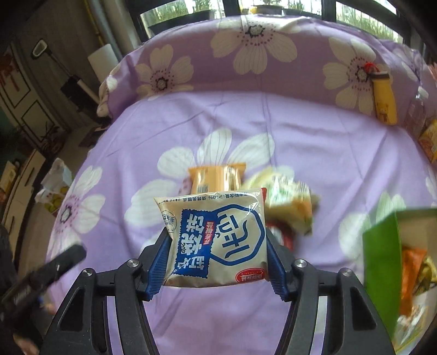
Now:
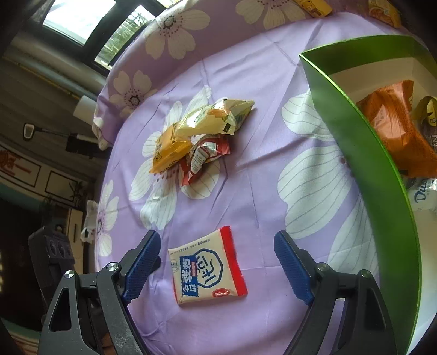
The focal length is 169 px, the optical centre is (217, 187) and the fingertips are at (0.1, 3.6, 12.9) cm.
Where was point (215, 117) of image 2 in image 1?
[296, 210]
